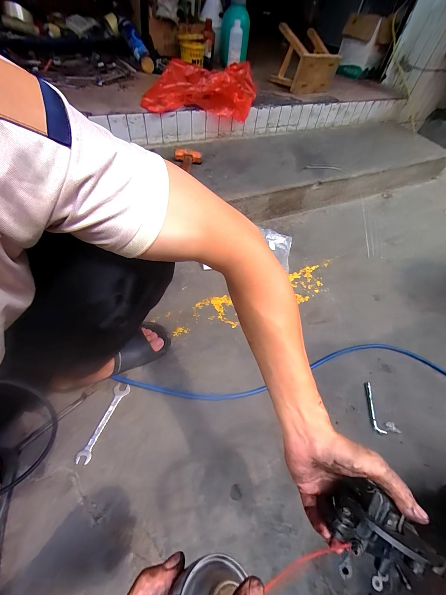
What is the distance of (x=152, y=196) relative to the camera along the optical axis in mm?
209

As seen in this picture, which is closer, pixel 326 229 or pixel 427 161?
pixel 326 229

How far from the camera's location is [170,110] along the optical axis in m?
0.89

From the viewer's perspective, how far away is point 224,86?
950 mm

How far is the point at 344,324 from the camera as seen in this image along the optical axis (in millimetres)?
744

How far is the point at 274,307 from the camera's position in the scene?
0.29 metres

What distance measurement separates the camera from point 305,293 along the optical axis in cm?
81.2

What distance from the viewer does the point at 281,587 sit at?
1.409ft

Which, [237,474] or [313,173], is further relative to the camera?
[313,173]

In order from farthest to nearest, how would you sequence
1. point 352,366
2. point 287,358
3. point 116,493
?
point 352,366 → point 116,493 → point 287,358

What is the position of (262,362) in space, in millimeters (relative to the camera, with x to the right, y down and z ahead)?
(50, 83, 317)

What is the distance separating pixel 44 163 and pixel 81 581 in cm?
60.0

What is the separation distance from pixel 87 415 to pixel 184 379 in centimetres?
21.3

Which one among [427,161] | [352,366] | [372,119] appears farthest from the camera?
[372,119]

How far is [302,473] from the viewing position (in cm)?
31.0

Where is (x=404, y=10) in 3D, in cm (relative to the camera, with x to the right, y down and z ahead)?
(78.6, -124.6, 108.4)

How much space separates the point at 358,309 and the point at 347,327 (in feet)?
0.27

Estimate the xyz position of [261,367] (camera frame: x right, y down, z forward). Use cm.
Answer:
(5.0, 9.0, 32.0)

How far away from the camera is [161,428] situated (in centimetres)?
54.1

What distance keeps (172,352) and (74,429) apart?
0.25 meters

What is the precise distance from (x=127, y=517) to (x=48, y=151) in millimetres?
582

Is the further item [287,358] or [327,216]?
[327,216]

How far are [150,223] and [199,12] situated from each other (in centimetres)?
177.6
